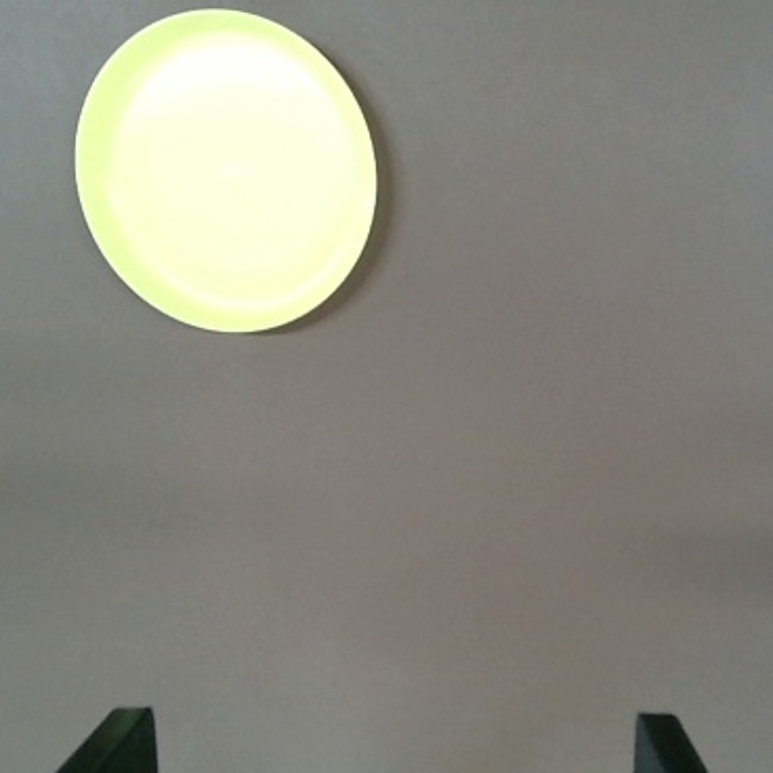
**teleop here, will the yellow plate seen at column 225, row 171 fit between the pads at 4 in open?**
no

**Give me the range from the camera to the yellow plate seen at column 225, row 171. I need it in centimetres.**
around 49.7 cm

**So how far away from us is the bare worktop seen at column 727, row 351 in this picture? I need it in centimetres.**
around 50.5 cm

